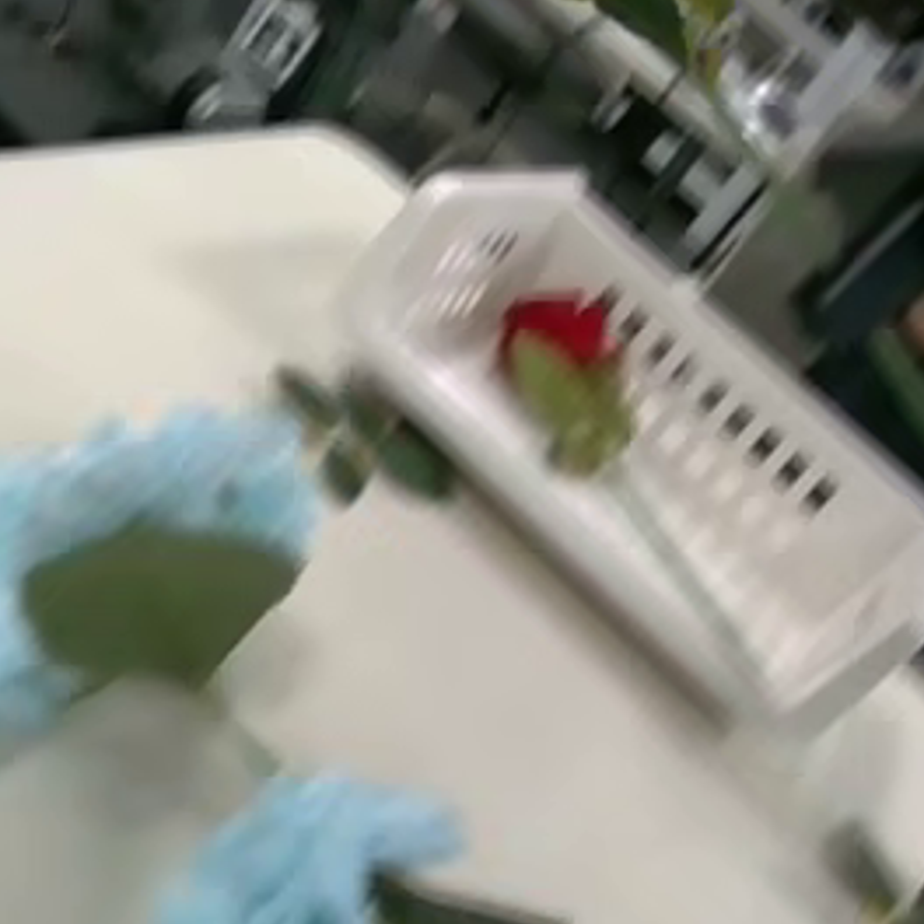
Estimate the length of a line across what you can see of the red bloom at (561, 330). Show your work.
Real size ≈ 7.3 cm
Opposite edges: (502, 330), (610, 330)
Apparent size = 610 - 502 = 108 px
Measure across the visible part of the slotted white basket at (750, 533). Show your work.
Real size ≈ 36.2 cm
Opposite edges: (394, 222), (900, 659)
Apparent size = √((900 - 394)² + (659 - 222)²) = 669 px
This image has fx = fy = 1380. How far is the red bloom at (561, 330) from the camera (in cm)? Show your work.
Depth = focal length · real size / apparent size = 1380 · 7.3 / 108 = 93.3 cm
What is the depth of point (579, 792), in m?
0.630
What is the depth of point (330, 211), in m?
1.002
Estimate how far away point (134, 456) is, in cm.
44.2
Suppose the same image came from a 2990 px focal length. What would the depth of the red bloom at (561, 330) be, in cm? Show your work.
Depth = focal length · real size / apparent size = 2990 · 7.3 / 108 = 202.1 cm
